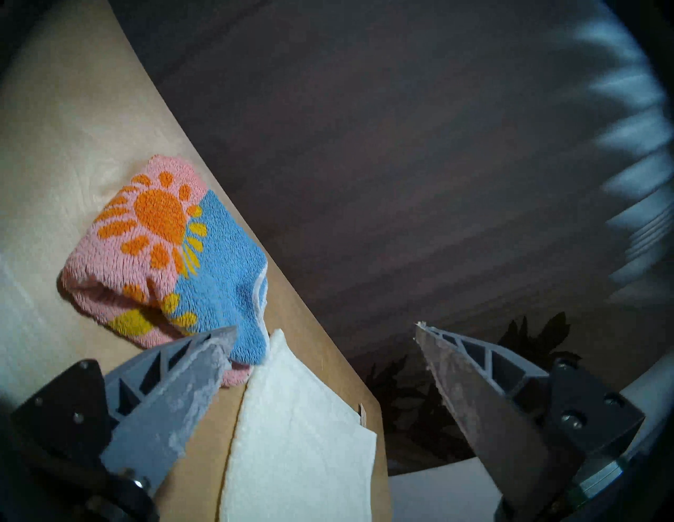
1. At which pixel can you see the colorful towel, and how far away, in m?
x=174, y=247, 0.173 metres
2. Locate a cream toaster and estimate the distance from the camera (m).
I don't see a cream toaster.
